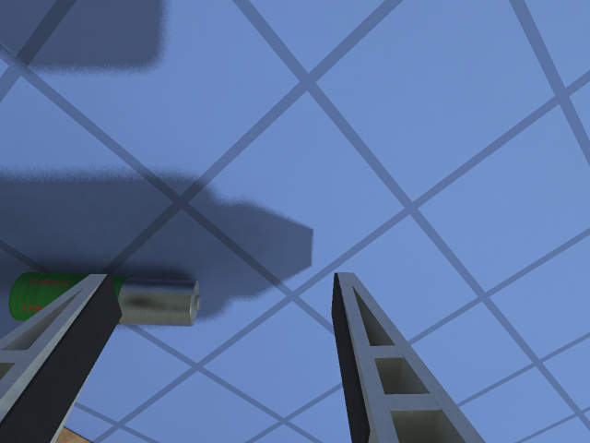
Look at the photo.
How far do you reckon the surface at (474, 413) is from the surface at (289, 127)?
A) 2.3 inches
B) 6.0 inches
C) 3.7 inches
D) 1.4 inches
B)
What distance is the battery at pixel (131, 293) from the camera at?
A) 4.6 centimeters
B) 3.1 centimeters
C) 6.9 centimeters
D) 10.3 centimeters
D)
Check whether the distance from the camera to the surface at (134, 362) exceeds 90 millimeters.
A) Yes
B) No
A)
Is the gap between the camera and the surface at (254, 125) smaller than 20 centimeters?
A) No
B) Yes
B)
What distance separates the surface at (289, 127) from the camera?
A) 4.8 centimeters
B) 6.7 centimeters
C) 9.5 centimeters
C)
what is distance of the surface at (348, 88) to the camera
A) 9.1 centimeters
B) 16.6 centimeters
A)
